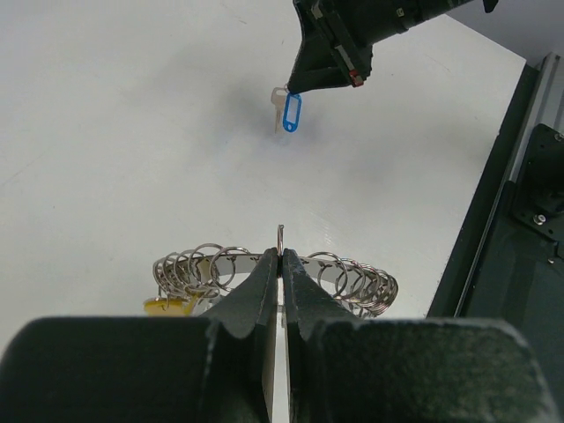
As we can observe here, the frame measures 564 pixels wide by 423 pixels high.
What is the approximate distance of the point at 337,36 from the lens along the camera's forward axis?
303mm

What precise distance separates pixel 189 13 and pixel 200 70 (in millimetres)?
115

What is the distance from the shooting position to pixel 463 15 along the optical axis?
66.2cm

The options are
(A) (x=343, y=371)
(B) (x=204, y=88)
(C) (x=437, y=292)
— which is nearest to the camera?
(A) (x=343, y=371)

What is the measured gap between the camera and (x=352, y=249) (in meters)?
0.391

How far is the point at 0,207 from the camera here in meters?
0.339

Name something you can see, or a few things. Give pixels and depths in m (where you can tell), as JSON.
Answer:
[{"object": "yellow tag", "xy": [168, 305]}, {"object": "key", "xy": [279, 106], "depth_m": 0.410}]

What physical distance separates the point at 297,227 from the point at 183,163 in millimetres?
150

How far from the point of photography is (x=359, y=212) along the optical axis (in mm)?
413

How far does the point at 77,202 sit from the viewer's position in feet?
1.168

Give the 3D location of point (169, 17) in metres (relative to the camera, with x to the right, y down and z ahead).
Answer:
(-0.166, -0.289, 0.495)

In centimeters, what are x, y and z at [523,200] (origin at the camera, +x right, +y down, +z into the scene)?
(32.1, -2.2, 46.0)

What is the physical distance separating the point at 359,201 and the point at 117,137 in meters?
0.293

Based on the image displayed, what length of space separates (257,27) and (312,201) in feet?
0.981

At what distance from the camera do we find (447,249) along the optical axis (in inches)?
16.32

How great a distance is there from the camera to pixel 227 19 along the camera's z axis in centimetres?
51.5

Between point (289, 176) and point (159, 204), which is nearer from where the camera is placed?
point (159, 204)

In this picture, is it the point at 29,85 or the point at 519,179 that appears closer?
the point at 29,85
